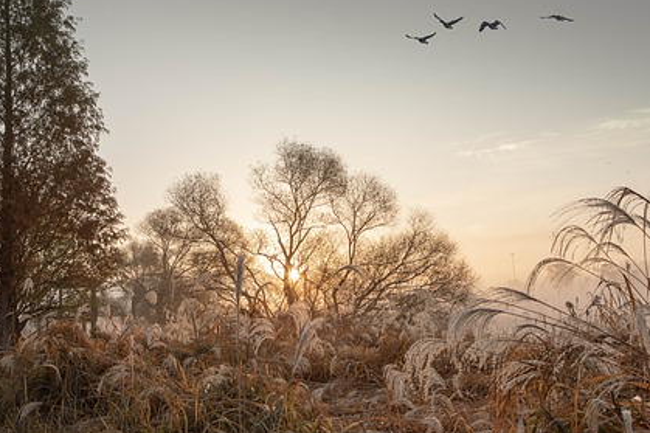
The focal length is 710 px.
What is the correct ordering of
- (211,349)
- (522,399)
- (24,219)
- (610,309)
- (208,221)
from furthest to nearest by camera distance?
(208,221) > (24,219) > (211,349) > (610,309) > (522,399)

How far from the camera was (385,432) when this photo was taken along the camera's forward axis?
464 centimetres

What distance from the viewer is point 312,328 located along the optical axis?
4.30 metres

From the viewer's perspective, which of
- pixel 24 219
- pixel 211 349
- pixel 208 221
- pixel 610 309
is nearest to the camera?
pixel 610 309

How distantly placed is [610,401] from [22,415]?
14.0 ft

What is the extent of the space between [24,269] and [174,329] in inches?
445

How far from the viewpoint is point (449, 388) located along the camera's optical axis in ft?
23.3

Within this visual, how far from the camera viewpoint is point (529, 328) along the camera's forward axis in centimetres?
360

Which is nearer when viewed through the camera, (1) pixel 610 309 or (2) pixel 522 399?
(2) pixel 522 399

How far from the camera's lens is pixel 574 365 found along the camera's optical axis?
3638mm

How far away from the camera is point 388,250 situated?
36.7 metres

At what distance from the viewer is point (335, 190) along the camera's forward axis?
38631 mm

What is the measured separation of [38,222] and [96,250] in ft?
6.16

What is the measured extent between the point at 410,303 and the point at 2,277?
1218 centimetres

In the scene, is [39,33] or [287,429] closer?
[287,429]

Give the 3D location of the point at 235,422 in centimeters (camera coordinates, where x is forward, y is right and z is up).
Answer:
(446, -57, -131)

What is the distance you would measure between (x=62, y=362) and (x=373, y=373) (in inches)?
145

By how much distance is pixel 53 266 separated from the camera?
19628 millimetres

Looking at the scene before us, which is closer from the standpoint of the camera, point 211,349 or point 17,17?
point 211,349

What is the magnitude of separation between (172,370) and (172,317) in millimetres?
2802

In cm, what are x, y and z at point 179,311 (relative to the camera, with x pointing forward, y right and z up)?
(876, -183, -119)

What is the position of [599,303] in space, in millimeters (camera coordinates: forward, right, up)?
(4547, 1724, -549)

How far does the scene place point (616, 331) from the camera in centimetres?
395
